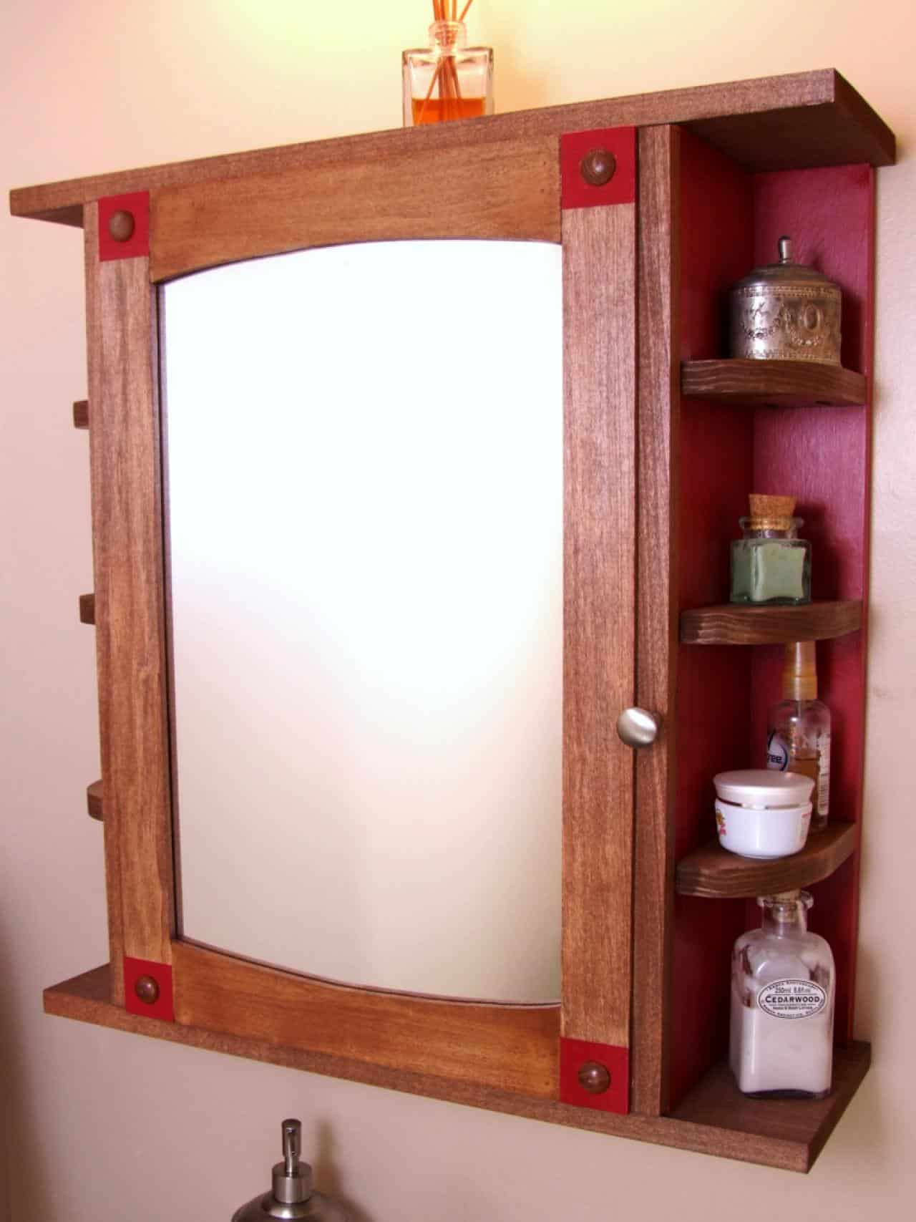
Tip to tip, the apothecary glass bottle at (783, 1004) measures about 0.14 m.
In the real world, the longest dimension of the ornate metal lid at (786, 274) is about 0.07 m.
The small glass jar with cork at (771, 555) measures 0.05 m across.
